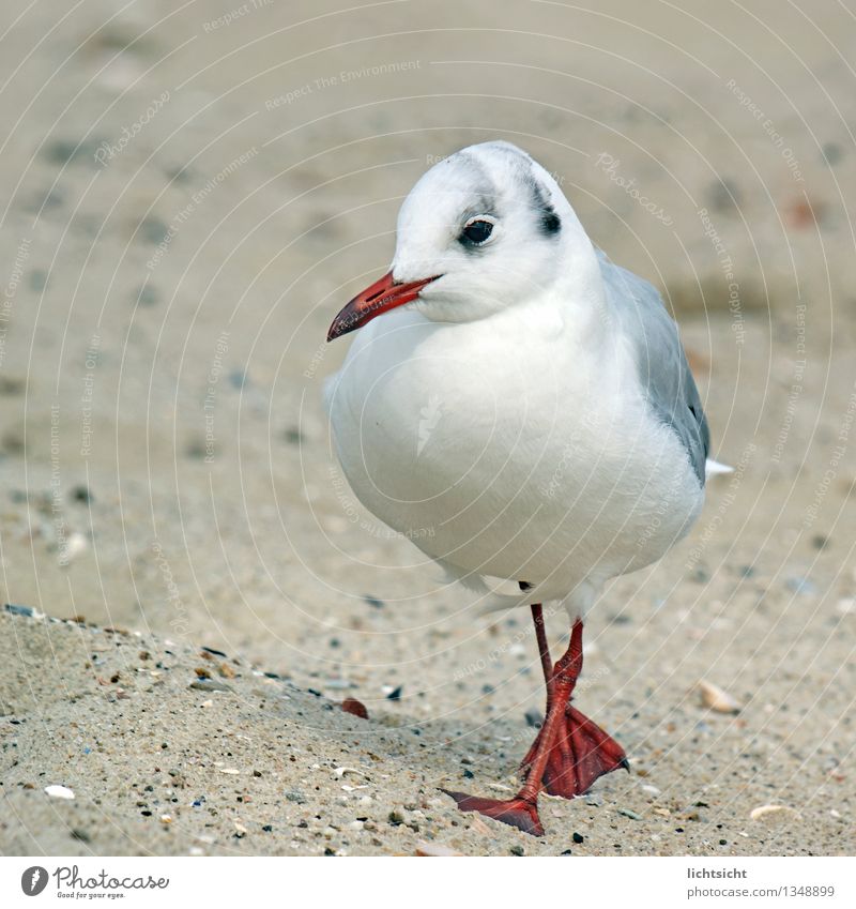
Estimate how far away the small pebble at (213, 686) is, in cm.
505.9
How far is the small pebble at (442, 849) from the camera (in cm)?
414.1
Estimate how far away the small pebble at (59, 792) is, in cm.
405.1
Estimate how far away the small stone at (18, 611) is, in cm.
536.3
